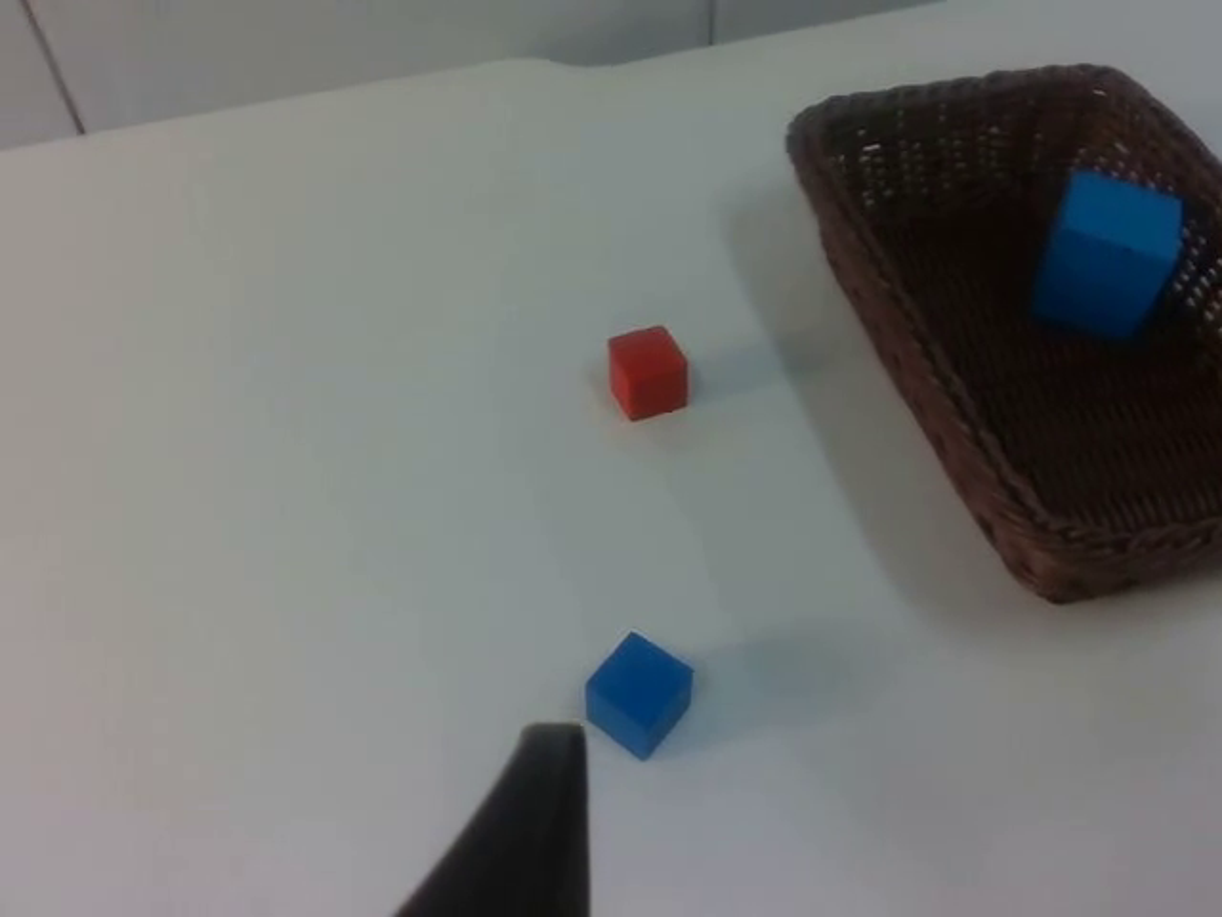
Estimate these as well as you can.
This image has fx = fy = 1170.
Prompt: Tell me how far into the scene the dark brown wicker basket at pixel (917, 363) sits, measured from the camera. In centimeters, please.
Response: That's 47.7 cm.

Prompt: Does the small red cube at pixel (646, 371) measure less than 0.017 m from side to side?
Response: no

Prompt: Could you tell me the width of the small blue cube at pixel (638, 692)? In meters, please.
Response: Just about 0.035 m.

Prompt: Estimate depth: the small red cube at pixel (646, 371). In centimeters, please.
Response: The camera is 52.6 cm from the small red cube at pixel (646, 371).

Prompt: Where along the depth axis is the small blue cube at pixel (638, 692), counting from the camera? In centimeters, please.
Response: Roughly 42.0 cm from the viewpoint.

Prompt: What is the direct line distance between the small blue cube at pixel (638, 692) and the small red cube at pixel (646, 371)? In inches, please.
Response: Close to 6.5 in.

